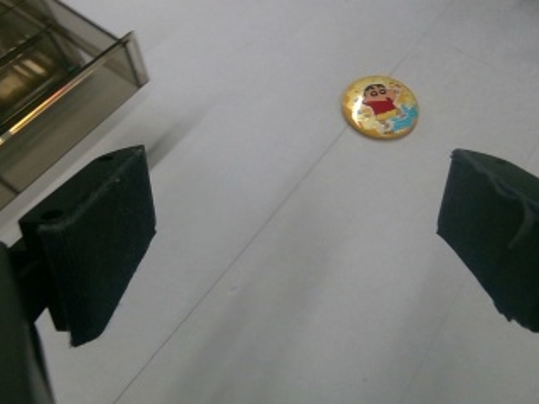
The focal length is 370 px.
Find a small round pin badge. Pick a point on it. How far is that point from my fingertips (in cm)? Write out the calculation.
Where the fingertips would meet: at (289, 186), depth ≈ 10.8 cm
Small round pin badge: at (381, 108), depth ≈ 20.9 cm
Forward = object depth - fingertip depth = 20.9 - 10.8 = 10.1 cm
Right of the fingertips ≈ 5.7 cm
Down from the fingertips ≈ -4.9 cm
Distance = sqrt(forward^2 + right^2 + down^2) = sqrt(10.1^2 + 5.7^2 + (-4.9)^2) = 12.6 cm
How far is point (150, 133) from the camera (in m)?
0.208
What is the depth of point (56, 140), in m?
0.154
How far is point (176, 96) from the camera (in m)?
0.220
